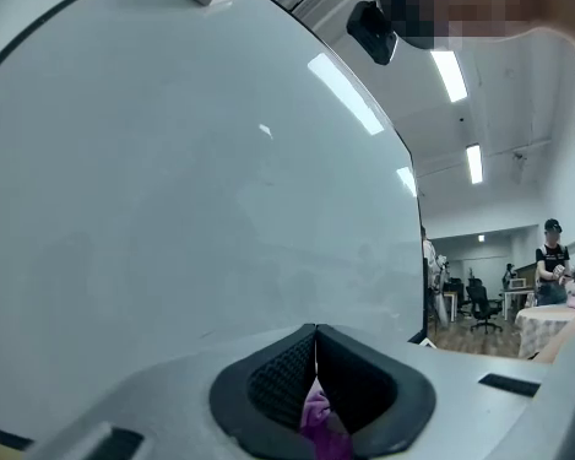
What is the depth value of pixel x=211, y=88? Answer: 205 millimeters.
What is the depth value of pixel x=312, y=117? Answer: 324 millimeters.
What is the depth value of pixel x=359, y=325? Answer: 326 millimeters.
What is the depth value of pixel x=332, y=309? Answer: 287 millimeters.
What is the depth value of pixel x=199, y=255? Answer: 180 millimeters.
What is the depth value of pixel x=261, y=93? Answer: 255 millimeters.
